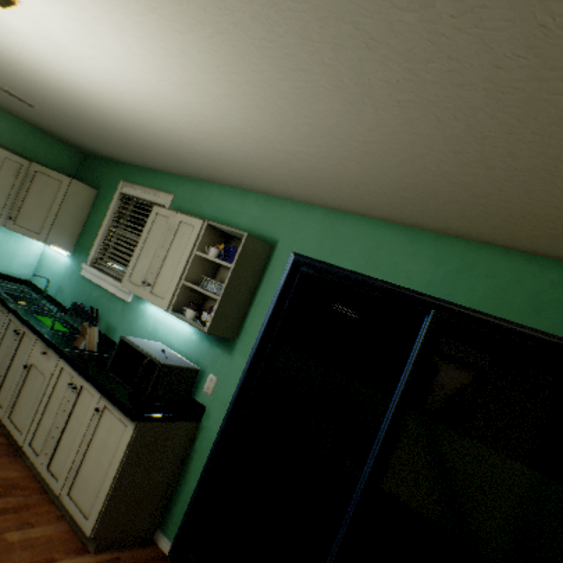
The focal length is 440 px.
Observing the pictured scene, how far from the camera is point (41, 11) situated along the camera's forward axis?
160cm

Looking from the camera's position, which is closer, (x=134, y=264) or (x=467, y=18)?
(x=467, y=18)

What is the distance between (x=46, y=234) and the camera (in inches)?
164

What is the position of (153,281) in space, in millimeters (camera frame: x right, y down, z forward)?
(-946, -4, 3183)

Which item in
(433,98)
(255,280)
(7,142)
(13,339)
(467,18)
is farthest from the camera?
(7,142)

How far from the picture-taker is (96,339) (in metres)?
3.43

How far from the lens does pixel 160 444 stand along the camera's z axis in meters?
2.80

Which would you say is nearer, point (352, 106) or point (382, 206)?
point (352, 106)

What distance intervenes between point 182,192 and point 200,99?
194 cm

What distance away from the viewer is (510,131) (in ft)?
4.12

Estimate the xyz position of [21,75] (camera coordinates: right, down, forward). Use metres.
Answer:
(-1.61, -1.28, 2.60)

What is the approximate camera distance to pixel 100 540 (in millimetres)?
2638

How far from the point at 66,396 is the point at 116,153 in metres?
2.23

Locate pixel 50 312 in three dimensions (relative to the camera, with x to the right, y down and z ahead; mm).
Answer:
(-2201, 285, 4061)

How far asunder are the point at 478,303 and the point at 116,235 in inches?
125

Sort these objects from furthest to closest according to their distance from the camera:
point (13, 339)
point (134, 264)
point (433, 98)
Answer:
1. point (13, 339)
2. point (134, 264)
3. point (433, 98)

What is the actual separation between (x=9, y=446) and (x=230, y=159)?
2.75m

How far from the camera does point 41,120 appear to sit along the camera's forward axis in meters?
3.82

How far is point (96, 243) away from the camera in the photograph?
13.9 ft

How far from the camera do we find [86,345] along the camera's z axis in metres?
3.38

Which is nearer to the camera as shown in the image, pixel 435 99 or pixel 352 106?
pixel 435 99

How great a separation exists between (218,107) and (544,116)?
4.05 ft

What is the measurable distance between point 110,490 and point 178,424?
538 mm
